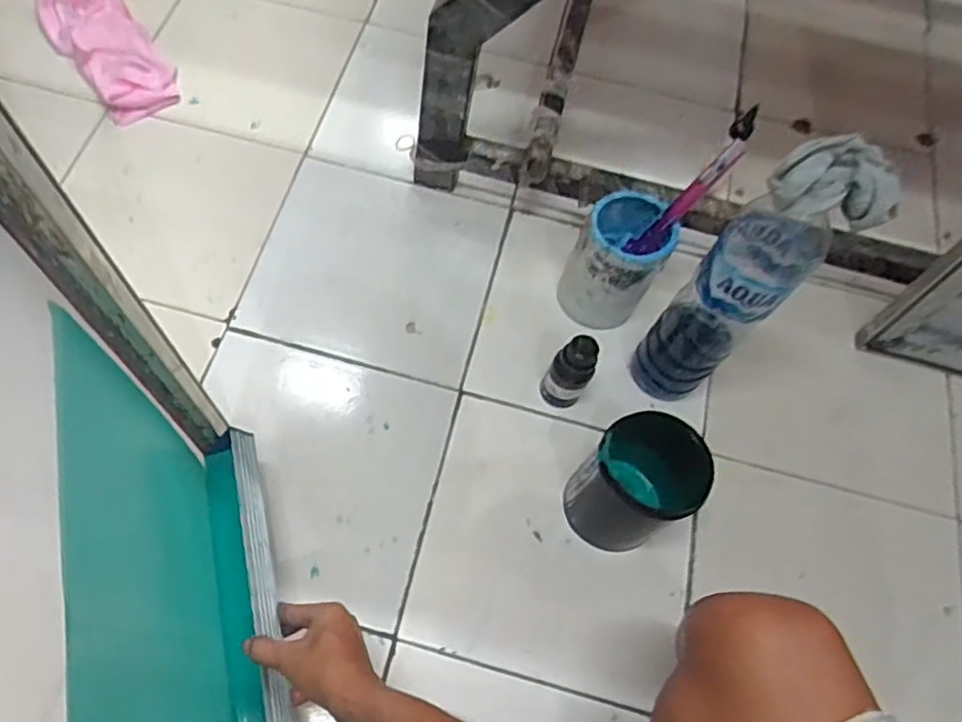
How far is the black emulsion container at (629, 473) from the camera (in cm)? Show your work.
Edges: (687, 423), (592, 547)
Physical size ≈ 16.3 cm
Size in pixels = √((687 - 592)² + (547 - 423)²) = 156 px
Focal length ≈ 670 px
Distance from the camera = focal length × physical size / size in pixels = 670 × 16.3 / 156 = 70.0 cm
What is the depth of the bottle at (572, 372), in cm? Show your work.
Edges: (592, 337), (549, 405)
Physical size ≈ 9.4 cm
Size in pixels = √((592 - 549)² + (405 - 337)²) = 80 px
Distance from the camera = focal length × physical size / size in pixels = 670 × 9.4 / 80 = 78.7 cm
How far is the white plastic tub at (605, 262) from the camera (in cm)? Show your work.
Edges: (654, 197), (572, 321)
Physical size ≈ 18.1 cm
Size in pixels = √((654 - 572)² + (321 - 197)²) = 149 px
Distance from the camera = focal length × physical size / size in pixels = 670 × 18.1 / 149 = 81.4 cm
